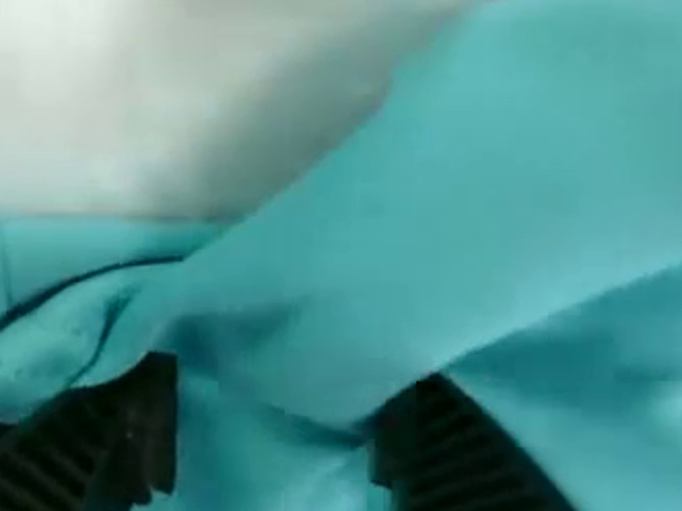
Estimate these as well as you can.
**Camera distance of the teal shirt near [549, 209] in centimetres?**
10.4 cm

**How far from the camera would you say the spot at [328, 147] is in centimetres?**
10.4 cm

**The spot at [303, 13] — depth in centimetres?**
9.3 cm

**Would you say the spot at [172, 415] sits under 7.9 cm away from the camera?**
no

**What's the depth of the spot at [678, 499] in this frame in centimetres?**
15.0 cm

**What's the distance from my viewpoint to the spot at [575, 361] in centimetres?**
12.9 cm

